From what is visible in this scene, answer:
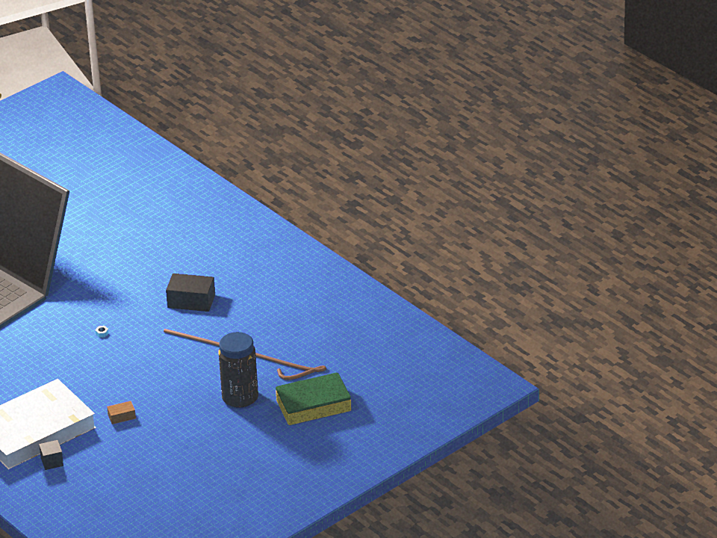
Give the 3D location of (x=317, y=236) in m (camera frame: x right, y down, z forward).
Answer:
(-0.087, -0.070, 6.542)

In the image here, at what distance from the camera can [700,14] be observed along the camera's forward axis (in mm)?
6845

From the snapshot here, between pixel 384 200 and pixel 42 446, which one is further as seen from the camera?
pixel 384 200

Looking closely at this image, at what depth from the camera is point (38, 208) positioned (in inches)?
209.92

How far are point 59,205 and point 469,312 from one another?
127.8 cm

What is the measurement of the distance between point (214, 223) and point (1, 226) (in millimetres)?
394

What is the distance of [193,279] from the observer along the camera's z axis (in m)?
5.326

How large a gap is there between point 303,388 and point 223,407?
139mm

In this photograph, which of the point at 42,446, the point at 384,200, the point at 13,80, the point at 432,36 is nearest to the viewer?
the point at 42,446

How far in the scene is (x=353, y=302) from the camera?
5.324 m

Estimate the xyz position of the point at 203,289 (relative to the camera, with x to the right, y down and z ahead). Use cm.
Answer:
(-27.0, 3.6, 530.1)

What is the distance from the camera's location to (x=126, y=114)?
5.817 m

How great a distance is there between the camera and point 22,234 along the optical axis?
536.5 centimetres

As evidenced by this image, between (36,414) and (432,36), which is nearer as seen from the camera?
(36,414)

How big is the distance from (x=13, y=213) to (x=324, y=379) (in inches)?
26.58

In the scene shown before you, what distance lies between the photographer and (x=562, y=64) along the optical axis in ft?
23.123

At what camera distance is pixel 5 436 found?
16.455 ft
